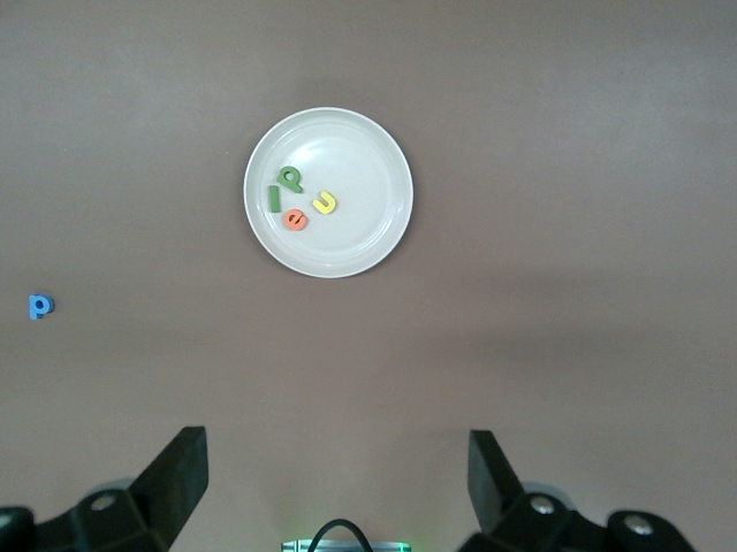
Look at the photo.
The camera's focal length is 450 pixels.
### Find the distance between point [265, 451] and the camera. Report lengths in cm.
I'd say 62.6 centimetres.

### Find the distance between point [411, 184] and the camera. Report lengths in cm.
I'd say 51.7 centimetres.

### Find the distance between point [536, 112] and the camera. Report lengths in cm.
I'd say 52.2 centimetres.

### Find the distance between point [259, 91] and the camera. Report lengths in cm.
I'd say 51.7 centimetres.

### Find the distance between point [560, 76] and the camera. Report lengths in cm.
I'd say 51.2 centimetres.

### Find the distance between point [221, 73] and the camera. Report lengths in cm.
I'd say 51.2 centimetres.

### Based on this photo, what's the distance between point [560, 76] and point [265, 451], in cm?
Somewhere around 61.5 centimetres.

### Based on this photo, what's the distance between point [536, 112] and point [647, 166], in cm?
I'd say 15.4 centimetres.

